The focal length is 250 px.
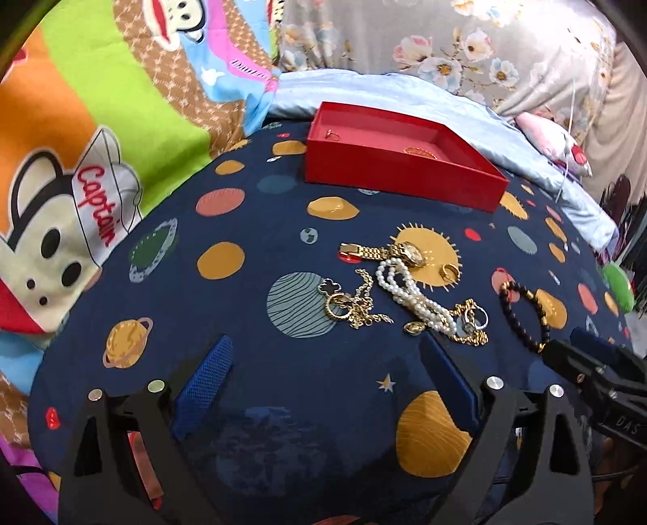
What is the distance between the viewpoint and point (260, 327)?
0.137 metres

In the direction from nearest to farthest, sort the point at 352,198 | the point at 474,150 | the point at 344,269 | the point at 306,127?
1. the point at 344,269
2. the point at 352,198
3. the point at 474,150
4. the point at 306,127

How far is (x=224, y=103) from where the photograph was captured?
351mm

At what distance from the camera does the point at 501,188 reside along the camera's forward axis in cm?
23.2

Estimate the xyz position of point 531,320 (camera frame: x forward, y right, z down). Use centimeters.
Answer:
(15.3, 17.7, 5.0)

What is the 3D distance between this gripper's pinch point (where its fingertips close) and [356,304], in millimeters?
33

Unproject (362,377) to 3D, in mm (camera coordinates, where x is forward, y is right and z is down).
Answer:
(122, 21, 62)

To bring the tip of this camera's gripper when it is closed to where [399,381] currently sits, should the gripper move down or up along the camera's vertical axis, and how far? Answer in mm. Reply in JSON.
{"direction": "down", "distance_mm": 30}

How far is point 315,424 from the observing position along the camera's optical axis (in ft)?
0.335

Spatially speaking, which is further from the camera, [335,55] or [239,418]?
[335,55]

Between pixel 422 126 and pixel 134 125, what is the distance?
0.459 metres

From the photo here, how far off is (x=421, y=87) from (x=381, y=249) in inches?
44.01

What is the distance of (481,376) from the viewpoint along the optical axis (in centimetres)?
7.2

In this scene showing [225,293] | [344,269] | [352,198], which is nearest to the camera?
[225,293]

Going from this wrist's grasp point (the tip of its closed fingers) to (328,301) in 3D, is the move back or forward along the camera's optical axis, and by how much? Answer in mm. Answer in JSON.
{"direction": "forward", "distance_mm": 22}

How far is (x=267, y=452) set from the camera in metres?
0.089

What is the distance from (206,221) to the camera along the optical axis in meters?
0.197

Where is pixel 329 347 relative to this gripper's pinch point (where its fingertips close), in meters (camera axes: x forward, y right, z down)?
(0.003, 0.003, 0.013)

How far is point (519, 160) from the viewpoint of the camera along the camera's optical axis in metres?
0.420

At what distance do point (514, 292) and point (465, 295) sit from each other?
62mm

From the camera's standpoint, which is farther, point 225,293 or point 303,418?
point 225,293

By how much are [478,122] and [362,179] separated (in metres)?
0.871

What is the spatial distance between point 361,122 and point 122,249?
420mm

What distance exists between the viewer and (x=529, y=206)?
1.010ft

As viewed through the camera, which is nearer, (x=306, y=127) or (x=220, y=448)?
(x=220, y=448)

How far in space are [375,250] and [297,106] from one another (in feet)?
1.226

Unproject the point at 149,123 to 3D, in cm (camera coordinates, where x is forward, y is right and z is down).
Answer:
(18.7, -18.8, -15.0)
